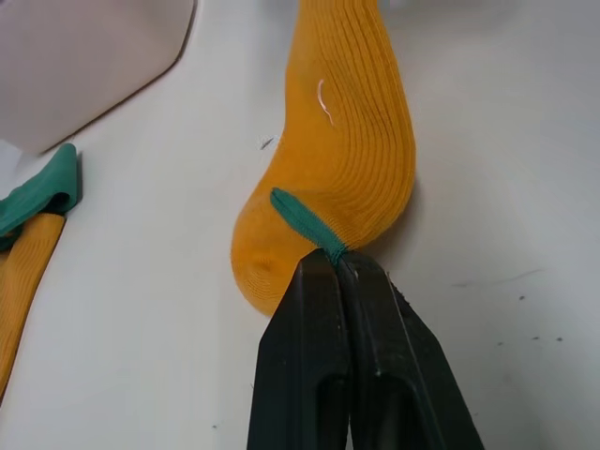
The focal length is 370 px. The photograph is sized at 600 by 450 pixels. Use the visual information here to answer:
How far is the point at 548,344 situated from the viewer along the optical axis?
0.079m

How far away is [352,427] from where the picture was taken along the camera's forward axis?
0.209 ft

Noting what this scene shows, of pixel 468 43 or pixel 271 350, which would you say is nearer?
pixel 271 350

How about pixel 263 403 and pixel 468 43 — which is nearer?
pixel 263 403

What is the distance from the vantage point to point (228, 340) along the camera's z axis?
4.82 inches

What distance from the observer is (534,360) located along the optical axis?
0.078 metres

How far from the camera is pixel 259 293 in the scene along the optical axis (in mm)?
118

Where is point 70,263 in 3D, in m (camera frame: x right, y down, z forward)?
(-0.133, 0.023, 0.215)

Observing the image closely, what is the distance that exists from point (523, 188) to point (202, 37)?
284 millimetres

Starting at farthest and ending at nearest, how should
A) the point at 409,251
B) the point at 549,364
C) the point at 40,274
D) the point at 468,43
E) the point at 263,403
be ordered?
the point at 40,274, the point at 468,43, the point at 409,251, the point at 549,364, the point at 263,403

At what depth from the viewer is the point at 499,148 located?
0.107m

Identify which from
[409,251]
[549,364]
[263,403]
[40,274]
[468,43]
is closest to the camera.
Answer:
[263,403]

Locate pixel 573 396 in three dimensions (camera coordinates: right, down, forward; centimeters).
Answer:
(5.4, 3.4, 7.2)

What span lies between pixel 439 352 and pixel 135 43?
12.37 inches

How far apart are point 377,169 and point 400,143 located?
0.41 inches

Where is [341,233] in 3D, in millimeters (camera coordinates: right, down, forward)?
(11, 3, 98)

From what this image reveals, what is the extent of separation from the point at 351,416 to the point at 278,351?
17mm

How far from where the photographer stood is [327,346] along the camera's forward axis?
0.061 meters

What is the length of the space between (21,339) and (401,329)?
0.730ft

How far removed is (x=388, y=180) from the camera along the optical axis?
106 mm

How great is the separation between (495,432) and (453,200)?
5.8 cm

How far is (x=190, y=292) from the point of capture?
0.476ft

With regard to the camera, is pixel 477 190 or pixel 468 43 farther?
pixel 468 43
